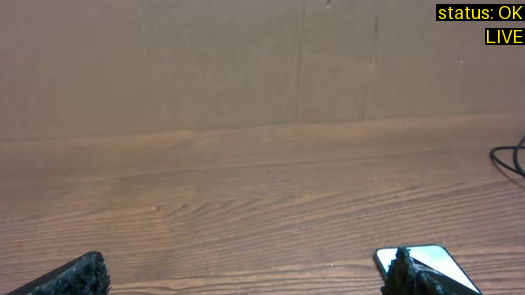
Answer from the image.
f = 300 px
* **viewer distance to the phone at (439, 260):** 29 centimetres
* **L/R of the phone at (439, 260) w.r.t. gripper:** right
